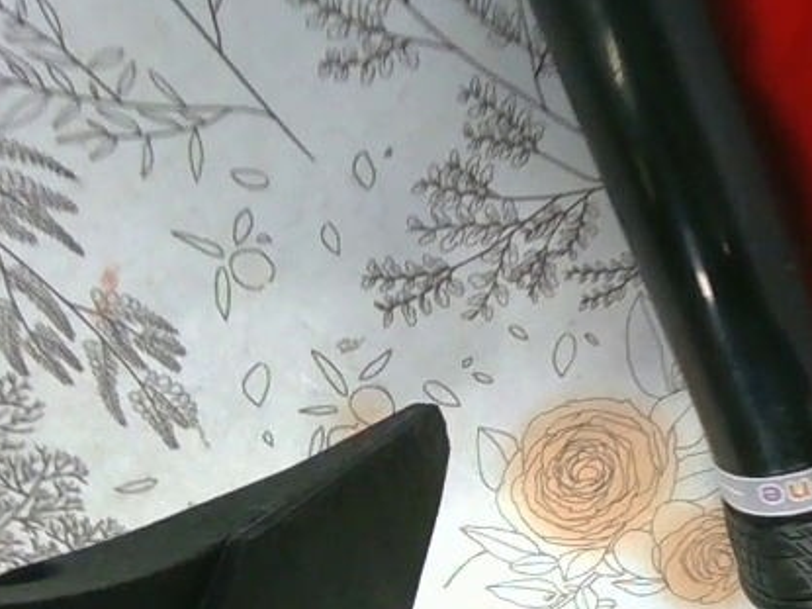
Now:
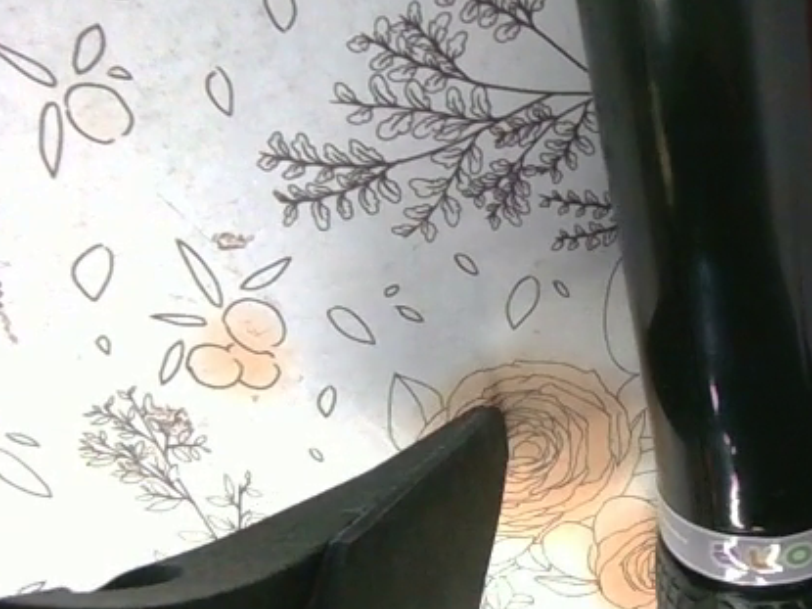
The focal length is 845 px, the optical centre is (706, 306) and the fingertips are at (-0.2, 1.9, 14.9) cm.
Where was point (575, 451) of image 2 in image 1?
[625, 468]
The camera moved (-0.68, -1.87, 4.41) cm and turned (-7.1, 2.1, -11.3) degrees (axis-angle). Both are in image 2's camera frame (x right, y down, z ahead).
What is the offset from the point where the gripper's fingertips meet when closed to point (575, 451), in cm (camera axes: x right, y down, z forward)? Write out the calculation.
Match in image 1: (625, 468)
Lens distortion: small
Without the rotation = (625, 468) rotated by (7.1, -2.1, 11.3) degrees = (575, 341)
Disparity in y = 341 - 451 = -110 px
Pixels from centre = 341 - 306 = 35 px
Depth = (focal length * move down - pixels from centre * move ahead) / disparity = (845 * (-1.87) - 35 * 4.41) / (-110) = (-1580.15 - 154.35) / (-110) = -1734.5 / (-110) = 15.8 cm
Right of the camera = (x - centre x) * depth / focal length = (575 - 706) * 15.8 / 845 = -2.4 cm
Down from the camera = (y - centre y) * depth / focal length = (451 - 306) * 15.8 / 845 = 2.7 cm
From the fingertips = (right, down, depth) - fingertips = (-2.4, 2.7, 15.8) - (-0.2, 1.9, 14.9) = (-2.2, 0.8, 0.9) cm
Between the fingers? maybe
